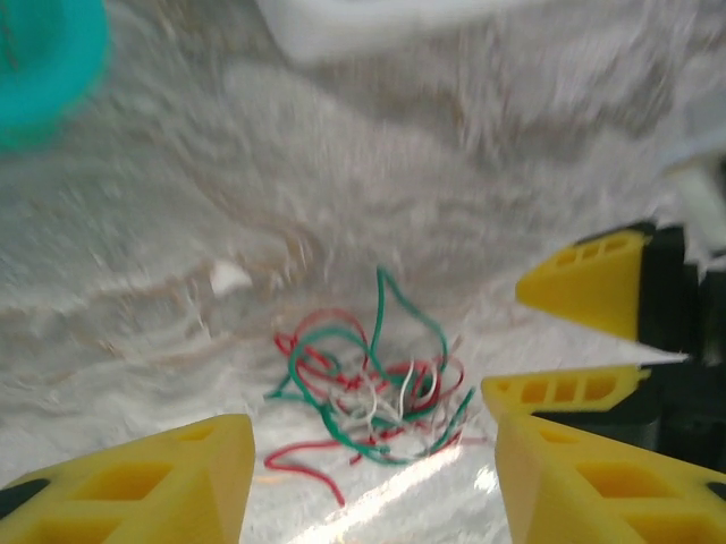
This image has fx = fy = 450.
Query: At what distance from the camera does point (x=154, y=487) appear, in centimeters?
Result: 6.9cm.
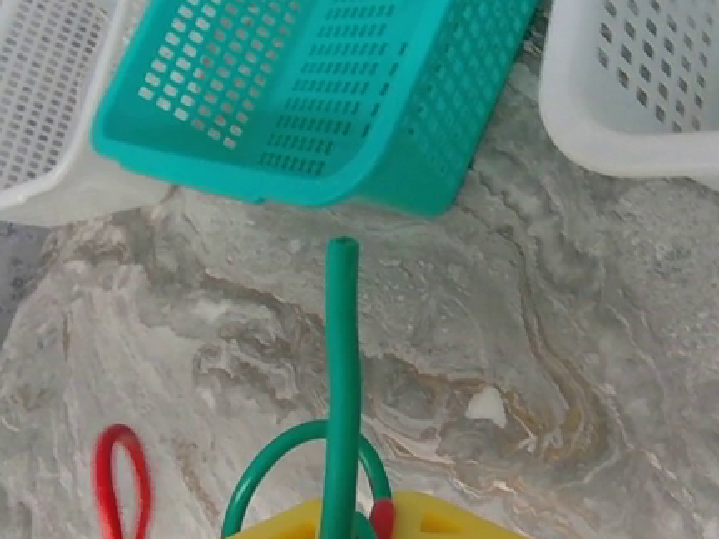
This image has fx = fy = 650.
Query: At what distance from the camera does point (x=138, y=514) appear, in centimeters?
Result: 41.7cm.
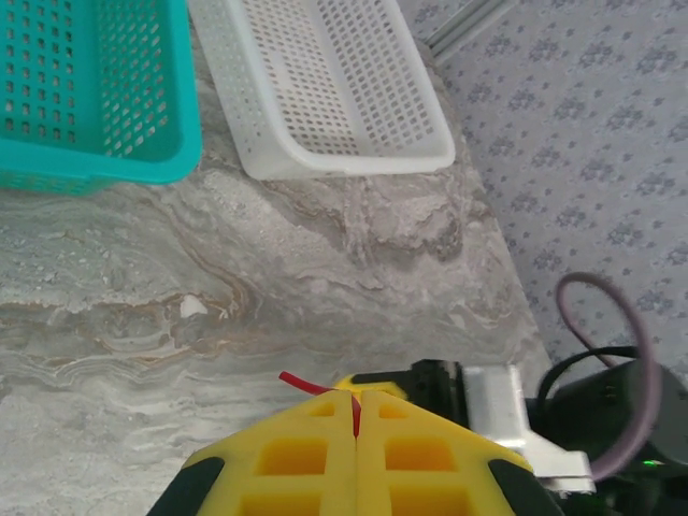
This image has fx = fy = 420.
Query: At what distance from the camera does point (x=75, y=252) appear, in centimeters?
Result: 28.8cm.
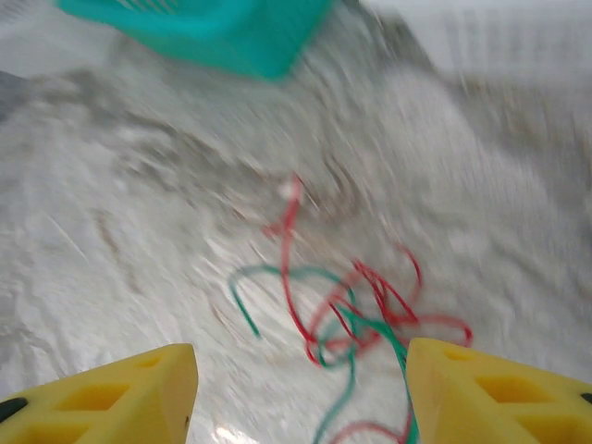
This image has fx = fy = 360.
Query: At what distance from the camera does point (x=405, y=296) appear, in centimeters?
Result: 22.7cm.
